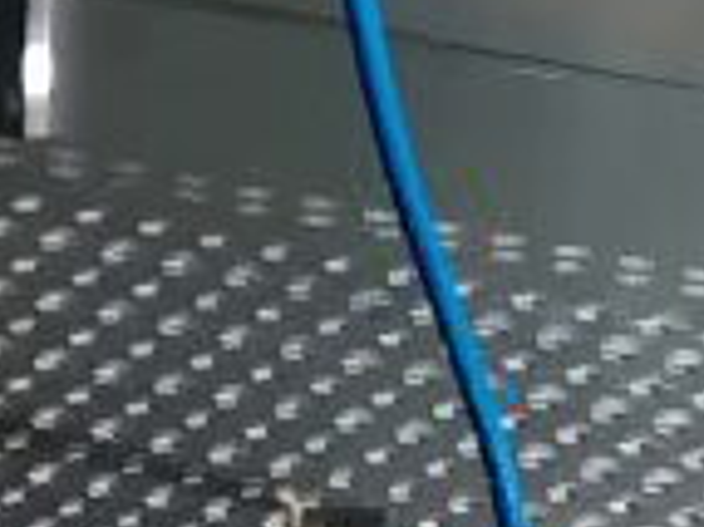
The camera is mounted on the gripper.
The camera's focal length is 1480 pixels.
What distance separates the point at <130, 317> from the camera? The point at <130, 317> lies at roughly 48.8 centimeters from the camera.
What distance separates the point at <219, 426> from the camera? The point at <219, 426> lies at roughly 48.9 centimeters from the camera.
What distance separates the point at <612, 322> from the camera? The point at <612, 322> lies at roughly 45.0 centimeters from the camera.
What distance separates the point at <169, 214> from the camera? The point at <169, 214> lies at roughly 47.8 centimeters from the camera.
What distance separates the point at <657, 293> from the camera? The point at <657, 293> lies at roughly 44.5 centimeters from the camera.
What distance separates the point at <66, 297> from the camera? The point at <66, 297> lies at roughly 49.3 centimeters from the camera.
